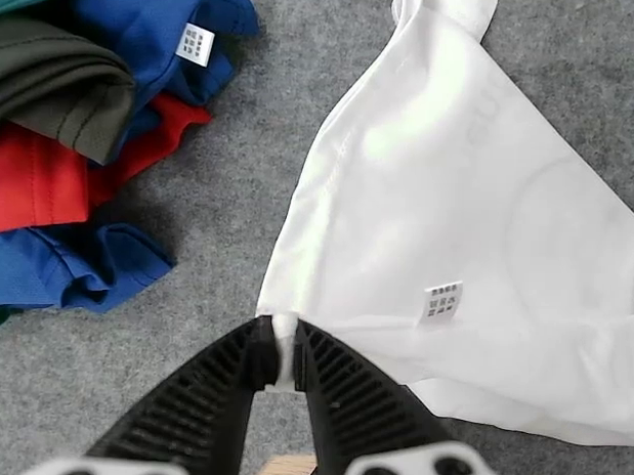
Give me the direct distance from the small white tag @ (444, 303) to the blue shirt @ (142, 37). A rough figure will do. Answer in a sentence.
I get 0.17 m.
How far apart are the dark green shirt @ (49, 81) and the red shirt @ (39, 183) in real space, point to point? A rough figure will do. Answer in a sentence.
It comes to 0.04 m.
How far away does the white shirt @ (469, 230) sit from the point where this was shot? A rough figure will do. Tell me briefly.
Depth: 0.22 m.
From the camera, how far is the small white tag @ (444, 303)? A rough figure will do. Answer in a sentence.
Its depth is about 0.22 m.
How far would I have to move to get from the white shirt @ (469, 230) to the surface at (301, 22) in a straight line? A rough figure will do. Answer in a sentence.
They're about 0.13 m apart.
